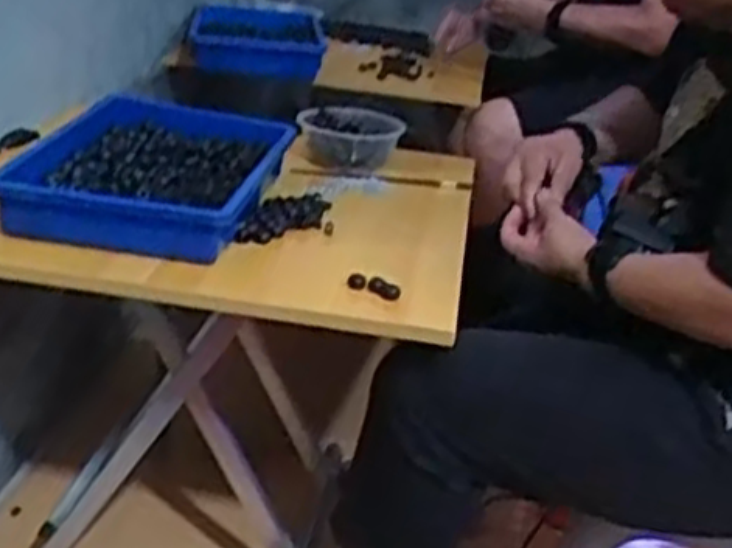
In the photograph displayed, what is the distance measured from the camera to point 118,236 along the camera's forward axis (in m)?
1.068

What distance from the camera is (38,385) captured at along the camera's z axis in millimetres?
1760

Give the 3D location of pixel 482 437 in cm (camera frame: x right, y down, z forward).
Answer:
(11.5, 16.2, 103.9)

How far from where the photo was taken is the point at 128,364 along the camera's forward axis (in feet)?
5.781

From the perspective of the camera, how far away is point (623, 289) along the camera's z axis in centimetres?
103.4

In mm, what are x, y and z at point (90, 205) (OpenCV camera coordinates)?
(-274, -68, 1041)

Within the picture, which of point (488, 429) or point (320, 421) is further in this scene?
point (320, 421)

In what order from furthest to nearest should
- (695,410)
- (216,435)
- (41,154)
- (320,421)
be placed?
(320,421)
(216,435)
(41,154)
(695,410)

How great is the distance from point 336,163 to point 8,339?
65.0 centimetres

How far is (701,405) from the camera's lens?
1012 mm

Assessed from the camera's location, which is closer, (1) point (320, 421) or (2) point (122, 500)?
(2) point (122, 500)

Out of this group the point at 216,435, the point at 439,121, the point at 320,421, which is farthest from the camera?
the point at 439,121

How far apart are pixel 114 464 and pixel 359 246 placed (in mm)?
480

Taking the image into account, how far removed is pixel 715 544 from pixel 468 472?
0.897ft

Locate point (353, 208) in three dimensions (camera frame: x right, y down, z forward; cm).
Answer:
(-1.5, -8.0, 128.7)

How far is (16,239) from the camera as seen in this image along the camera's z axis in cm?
106.3

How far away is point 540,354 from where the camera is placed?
3.483 ft

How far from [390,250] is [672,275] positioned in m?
0.346

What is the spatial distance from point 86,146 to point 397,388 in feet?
1.621

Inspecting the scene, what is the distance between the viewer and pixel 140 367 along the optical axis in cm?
177.2

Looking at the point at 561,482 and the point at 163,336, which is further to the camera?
the point at 163,336

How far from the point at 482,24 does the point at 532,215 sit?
101.1 cm

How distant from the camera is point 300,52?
6.213ft
